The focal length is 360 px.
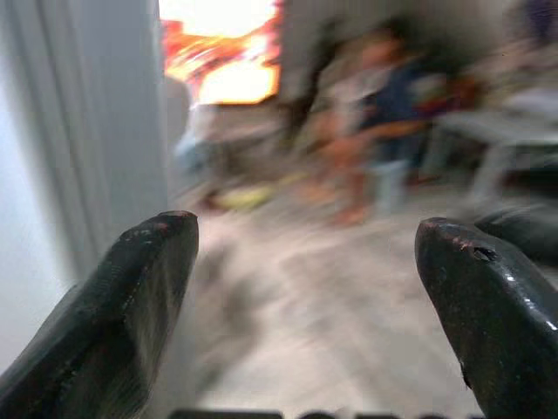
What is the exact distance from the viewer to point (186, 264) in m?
0.086

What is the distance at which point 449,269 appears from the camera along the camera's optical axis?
0.080 meters

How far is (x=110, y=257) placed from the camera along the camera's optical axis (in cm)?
6.9

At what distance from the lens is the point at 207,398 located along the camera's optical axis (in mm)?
905

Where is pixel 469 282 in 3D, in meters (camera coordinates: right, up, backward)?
(0.039, -0.015, -0.073)

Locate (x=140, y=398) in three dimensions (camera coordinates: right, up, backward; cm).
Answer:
(-2.8, -3.8, -7.0)

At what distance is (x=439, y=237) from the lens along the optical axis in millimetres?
86

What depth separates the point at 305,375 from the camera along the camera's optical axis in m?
0.980

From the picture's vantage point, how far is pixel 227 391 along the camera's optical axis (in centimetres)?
92.5

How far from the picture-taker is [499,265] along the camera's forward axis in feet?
0.221

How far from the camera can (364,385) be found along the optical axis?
97.0cm

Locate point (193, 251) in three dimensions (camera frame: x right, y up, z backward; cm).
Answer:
(-2.4, -1.2, -9.5)
